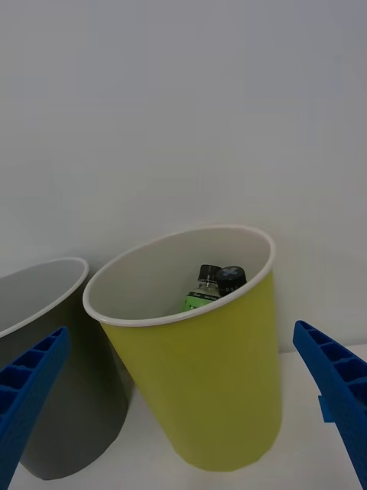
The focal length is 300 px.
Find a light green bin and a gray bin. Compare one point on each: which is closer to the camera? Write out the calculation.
Light green bin: at (206, 382), depth ≈ 26.9 cm
Gray bin: at (72, 398), depth ≈ 35.1 cm
Comparison: 26.9 < 35.1
Closer to the camera: light green bin
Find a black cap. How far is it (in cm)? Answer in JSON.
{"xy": [232, 279], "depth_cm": 30.4}
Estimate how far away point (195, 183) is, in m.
0.39
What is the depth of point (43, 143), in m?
0.40
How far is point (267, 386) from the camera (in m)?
0.31
